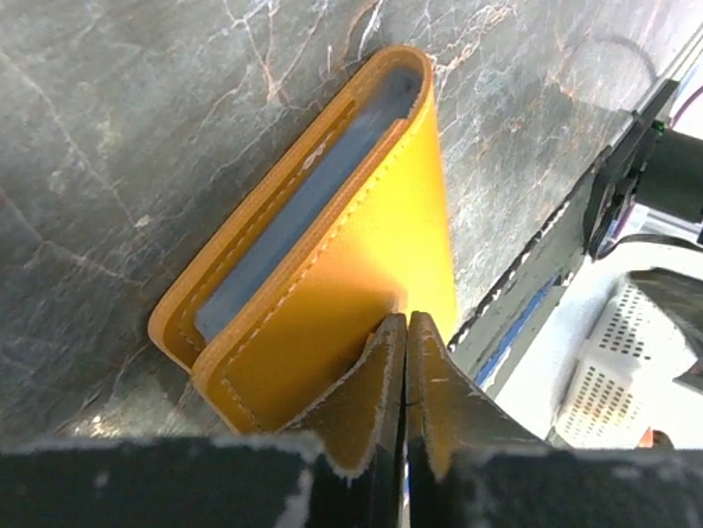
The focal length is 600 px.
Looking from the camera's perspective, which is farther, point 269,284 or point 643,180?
point 643,180

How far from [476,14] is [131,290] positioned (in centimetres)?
11.0

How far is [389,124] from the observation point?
0.115m

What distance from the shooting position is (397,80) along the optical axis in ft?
0.391

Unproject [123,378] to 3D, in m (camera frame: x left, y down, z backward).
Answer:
(0.037, 0.019, -0.104)

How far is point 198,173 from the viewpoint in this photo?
0.321 ft

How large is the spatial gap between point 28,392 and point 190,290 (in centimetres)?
2.6

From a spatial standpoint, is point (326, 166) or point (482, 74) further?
point (482, 74)

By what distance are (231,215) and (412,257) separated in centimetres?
4.8

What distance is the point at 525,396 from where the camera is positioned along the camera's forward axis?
1.656 ft

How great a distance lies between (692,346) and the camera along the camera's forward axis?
0.591 feet

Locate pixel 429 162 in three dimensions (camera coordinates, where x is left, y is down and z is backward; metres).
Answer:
(-0.016, -0.021, -0.124)

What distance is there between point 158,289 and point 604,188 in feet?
1.135

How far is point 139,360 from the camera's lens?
0.106m

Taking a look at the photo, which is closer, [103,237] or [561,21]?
[103,237]

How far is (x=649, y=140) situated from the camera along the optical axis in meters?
0.423

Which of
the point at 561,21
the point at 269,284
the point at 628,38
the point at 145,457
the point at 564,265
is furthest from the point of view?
the point at 564,265

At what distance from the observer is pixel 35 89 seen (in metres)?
0.072

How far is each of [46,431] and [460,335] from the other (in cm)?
19.5

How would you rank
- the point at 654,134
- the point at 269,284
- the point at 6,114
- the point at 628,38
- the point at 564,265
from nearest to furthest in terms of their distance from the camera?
the point at 6,114 → the point at 269,284 → the point at 628,38 → the point at 564,265 → the point at 654,134

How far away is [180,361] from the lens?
0.103 meters

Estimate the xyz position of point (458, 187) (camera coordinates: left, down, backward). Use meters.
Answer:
(-0.035, -0.025, -0.192)
